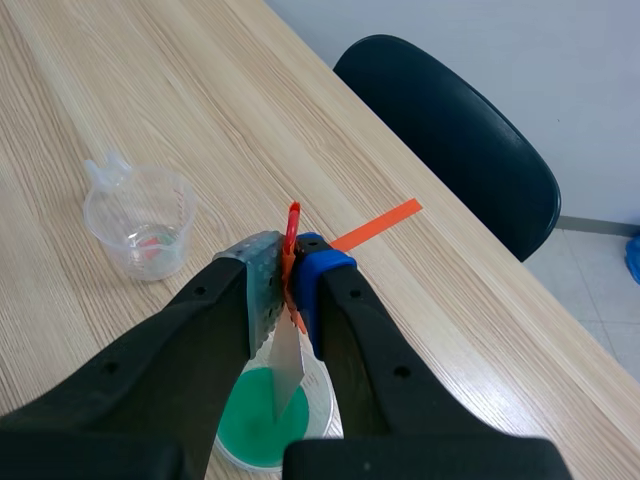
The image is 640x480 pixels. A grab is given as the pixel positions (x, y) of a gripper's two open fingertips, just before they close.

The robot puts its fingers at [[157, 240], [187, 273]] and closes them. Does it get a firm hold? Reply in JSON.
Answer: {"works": true}

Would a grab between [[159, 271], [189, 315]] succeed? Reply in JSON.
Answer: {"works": false, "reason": "finger_hits_object"}

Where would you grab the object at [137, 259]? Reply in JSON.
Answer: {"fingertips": [[69, 243], [128, 234]]}

